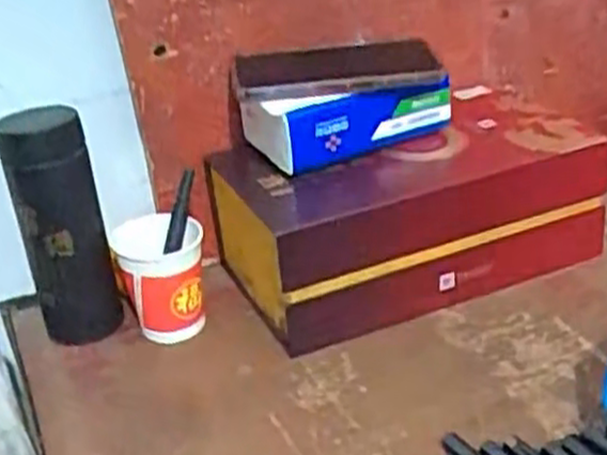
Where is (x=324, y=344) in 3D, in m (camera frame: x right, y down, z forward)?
(0.016, 0.091, 0.657)

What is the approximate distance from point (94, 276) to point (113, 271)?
0.019m

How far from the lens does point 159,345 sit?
67.0 cm

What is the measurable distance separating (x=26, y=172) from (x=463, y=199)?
33.1 cm

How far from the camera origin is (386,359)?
63.1 cm

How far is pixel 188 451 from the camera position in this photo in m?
0.563

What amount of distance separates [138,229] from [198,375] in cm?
12.8

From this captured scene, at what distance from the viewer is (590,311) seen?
684 millimetres

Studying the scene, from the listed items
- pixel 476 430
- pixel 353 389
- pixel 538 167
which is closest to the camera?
pixel 476 430

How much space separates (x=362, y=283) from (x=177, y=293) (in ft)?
0.463

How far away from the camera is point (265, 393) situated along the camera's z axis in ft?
1.996

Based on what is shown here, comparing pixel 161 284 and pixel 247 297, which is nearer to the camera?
pixel 161 284

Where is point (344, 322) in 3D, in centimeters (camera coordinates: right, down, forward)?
(3.2, 7.3, 65.1)

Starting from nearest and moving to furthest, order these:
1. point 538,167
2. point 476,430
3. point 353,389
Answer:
point 476,430 < point 353,389 < point 538,167

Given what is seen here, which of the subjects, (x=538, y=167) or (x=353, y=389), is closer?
(x=353, y=389)

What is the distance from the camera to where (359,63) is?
0.676 m

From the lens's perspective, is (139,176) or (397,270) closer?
(397,270)

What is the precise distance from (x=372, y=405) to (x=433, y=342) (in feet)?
0.287

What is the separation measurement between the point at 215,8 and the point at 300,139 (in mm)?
124

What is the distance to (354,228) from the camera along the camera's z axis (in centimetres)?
61.3

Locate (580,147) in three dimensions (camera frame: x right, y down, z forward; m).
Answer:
(0.223, -0.064, 0.676)

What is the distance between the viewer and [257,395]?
60.9cm

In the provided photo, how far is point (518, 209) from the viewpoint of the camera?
67.6cm
